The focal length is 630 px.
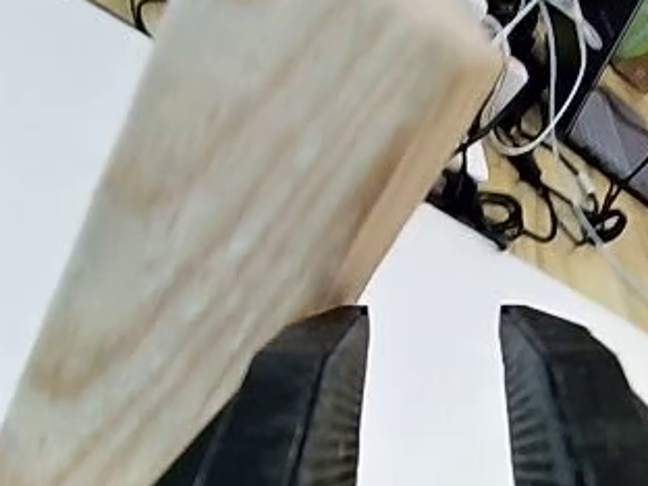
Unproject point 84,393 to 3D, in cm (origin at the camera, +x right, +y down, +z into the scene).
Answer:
(-4.0, 2.6, 11.5)

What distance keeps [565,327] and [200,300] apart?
57mm

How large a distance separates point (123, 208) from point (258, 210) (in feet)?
0.073

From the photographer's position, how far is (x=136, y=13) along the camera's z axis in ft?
1.658

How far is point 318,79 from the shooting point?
0.096m

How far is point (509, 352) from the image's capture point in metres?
0.090

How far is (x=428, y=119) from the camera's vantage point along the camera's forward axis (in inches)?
3.58

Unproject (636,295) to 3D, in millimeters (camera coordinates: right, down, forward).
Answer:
(336, 55, 633)

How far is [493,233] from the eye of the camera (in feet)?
1.769

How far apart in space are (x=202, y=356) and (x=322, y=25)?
2.11 inches

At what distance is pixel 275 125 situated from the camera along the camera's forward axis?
10.0 cm

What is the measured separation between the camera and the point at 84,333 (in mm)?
115

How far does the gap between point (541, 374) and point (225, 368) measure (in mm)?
53

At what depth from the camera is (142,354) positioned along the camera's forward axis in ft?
0.358

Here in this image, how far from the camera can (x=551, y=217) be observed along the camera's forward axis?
2.124ft

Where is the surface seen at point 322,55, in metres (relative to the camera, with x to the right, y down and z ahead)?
(0.000, -0.027, 0.095)
